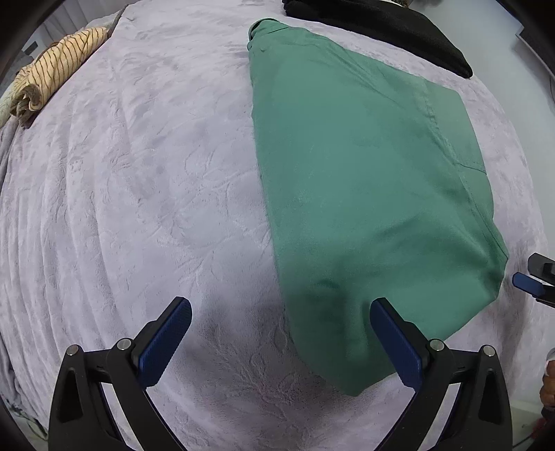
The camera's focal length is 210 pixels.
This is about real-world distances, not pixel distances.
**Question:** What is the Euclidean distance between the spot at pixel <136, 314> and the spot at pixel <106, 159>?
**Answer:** 18.3 cm.

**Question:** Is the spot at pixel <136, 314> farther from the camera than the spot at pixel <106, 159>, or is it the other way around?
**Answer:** The spot at pixel <106, 159>.

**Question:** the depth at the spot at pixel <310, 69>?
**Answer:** 14.3 cm.

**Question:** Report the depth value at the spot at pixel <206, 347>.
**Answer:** 14.6 cm.

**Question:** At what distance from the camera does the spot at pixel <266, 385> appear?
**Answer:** 14.0 cm.

